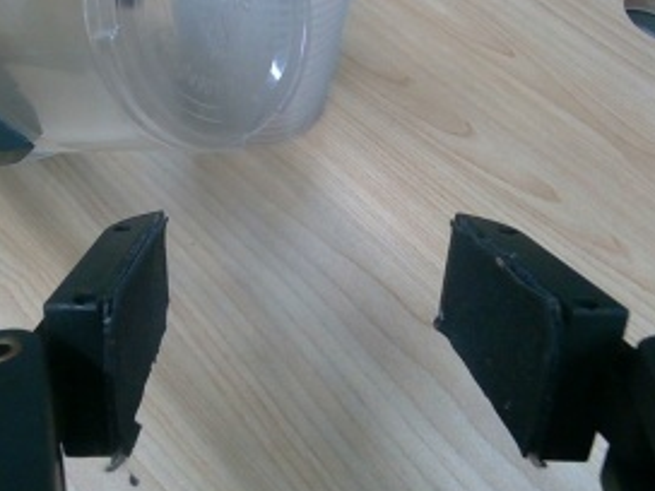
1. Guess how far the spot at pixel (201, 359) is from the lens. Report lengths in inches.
7.8 in
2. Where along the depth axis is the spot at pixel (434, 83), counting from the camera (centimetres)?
28.4 cm
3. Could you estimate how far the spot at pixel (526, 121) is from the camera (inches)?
11.1 in
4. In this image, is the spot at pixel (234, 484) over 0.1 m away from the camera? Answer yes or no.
yes
